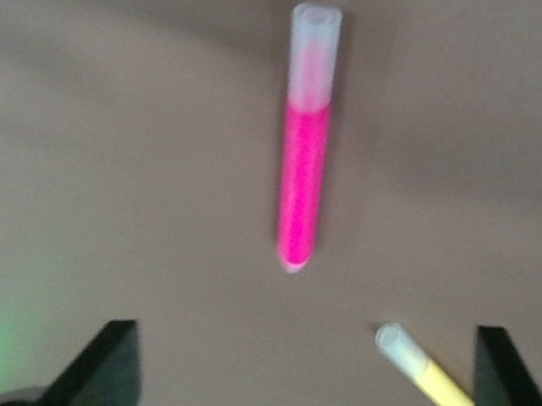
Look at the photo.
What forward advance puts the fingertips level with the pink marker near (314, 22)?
4.0 centimetres or so.
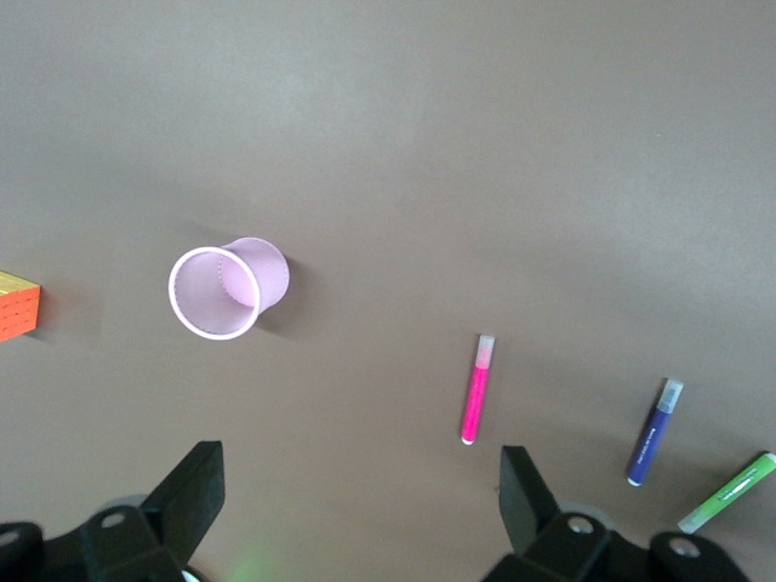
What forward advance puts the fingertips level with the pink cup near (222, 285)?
36.9 centimetres or so.
